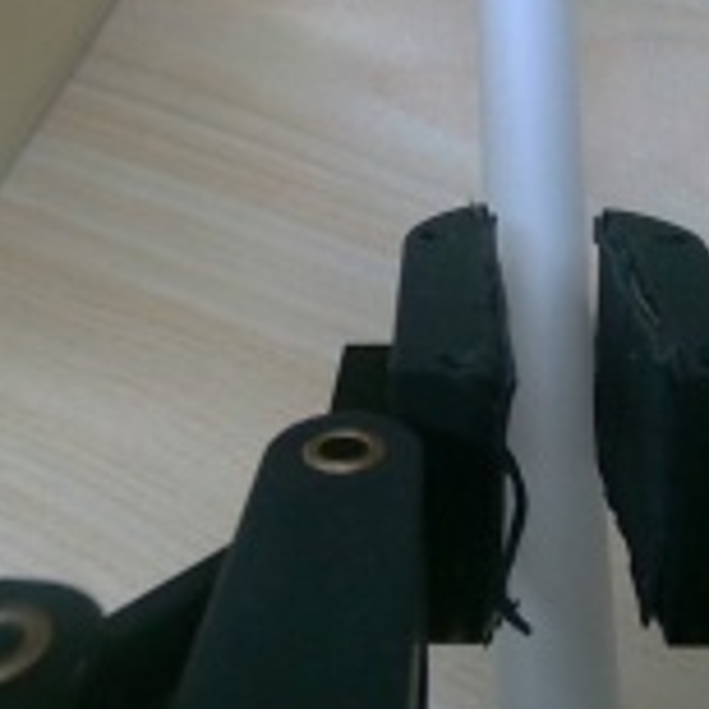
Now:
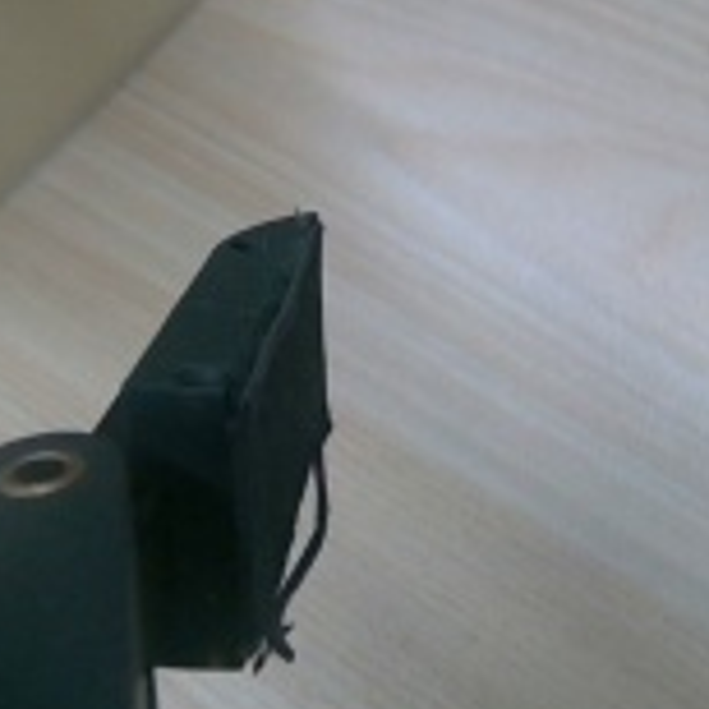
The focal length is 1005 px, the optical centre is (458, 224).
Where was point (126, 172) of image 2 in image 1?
[96, 172]
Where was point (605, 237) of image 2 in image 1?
[648, 143]
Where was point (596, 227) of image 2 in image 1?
[635, 135]
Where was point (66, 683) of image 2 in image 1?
on the gripper
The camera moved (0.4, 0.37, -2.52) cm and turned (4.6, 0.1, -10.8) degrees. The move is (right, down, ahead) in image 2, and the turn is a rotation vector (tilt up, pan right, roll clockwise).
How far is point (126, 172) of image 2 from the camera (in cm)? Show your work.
In image 1: (96, 172)
Lens distortion: small
With the camera's turn undone = (96, 172) rotated by (-4.6, -0.1, 10.8) degrees = (104, 185)
Shift in x = 104 - 126 = -22 px
Pixels from centre = 104 - 458 = -354 px
Depth = (focal length * move right - pixels from centre * move ahead) / shift = (1005 * 0.4 - (-354) * (-2.52)) / (-22) = (402 - 892.08) / (-22) = -490.08 / (-22) = 22.3 cm
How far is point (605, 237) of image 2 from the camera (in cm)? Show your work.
In image 1: (648, 143)
Lens distortion: small
With the camera's turn undone = (648, 143) rotated by (-4.6, -0.1, 10.8) degrees = (650, 260)
Shift in x = 650 - 605 = 45 px
Pixels from centre = 650 - 458 = 192 px
Depth = (focal length * move right - pixels from centre * move ahead) / shift = (1005 * 0.4 - 192 * (-2.52)) / 45 = (402 - (-483.84)) / 45 = 885.84 / 45 = 19.7 cm
